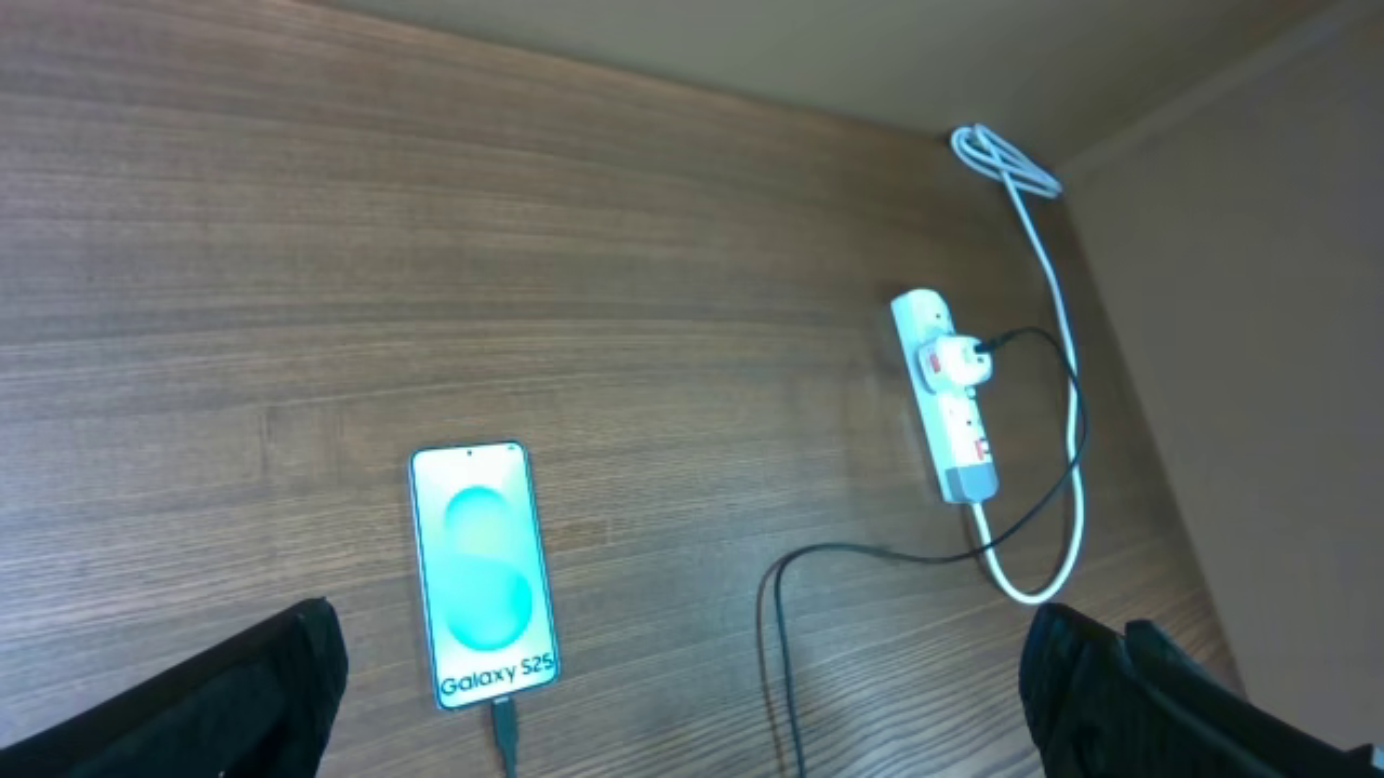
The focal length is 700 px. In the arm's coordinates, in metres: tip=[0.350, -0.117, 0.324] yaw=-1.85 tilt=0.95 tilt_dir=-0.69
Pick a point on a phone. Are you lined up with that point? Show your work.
Phone: pixel (483, 573)
Where the gripper would land, going straight down: (371, 661)
Gap right in the picture ≈ 0.051 m
Gap up in the picture ≈ 0.049 m
Picture right, in the arm's axes = (cos(yaw), sin(yaw)) = (cos(-1.85), sin(-1.85)) = (-0.276, -0.961)
Picture up, in the arm's axes = (-sin(yaw), cos(yaw)) = (0.961, -0.276)
Move = gap right × picture right + gap up × picture up = 0.051 × (-0.276, -0.961) + 0.049 × (0.961, -0.276) = (0.033, -0.063) m
Target = tip + move = (0.350, -0.117) + (0.033, -0.063) = (0.383, -0.180) m
Length of the move = √(0.033² + (-0.063)²) = 0.071 m
Lined up (within 0.02 m)? 0.071 ≥ 0.02, so no
